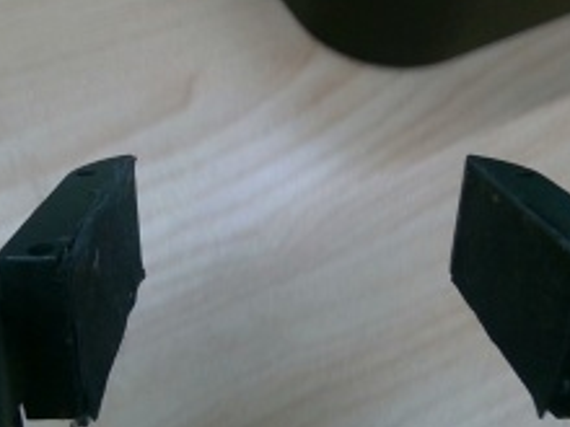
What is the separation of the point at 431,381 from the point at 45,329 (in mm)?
116

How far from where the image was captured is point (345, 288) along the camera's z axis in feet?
0.55

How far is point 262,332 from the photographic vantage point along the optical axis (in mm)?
160

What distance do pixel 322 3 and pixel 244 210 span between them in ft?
0.27

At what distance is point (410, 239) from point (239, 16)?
10.9 cm

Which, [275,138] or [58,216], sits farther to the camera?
[275,138]

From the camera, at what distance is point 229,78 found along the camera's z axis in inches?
7.95

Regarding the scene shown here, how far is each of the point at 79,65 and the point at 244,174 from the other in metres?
0.07

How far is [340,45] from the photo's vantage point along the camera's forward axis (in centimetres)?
20.9

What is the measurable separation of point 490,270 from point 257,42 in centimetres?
14.3

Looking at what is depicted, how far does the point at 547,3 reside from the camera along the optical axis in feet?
0.72

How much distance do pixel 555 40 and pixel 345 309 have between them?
14.9 centimetres

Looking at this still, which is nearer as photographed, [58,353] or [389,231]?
[58,353]

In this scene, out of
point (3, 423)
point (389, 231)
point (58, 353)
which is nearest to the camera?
point (3, 423)

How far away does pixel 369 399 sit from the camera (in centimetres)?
15.5

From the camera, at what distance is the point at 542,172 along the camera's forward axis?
0.650ft

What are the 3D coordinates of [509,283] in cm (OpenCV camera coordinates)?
(3.6, 1.1, 9.3)

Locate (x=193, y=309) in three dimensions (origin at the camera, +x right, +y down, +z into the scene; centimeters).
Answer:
(-2.7, 2.7, 16.0)

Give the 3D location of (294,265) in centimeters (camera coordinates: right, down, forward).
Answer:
(0.2, 1.6, 17.0)

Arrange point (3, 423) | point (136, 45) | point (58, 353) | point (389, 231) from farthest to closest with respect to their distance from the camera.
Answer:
1. point (136, 45)
2. point (389, 231)
3. point (58, 353)
4. point (3, 423)

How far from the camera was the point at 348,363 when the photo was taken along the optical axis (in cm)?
15.8

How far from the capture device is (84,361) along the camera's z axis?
3.06 inches

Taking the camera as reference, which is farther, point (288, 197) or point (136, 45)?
point (136, 45)
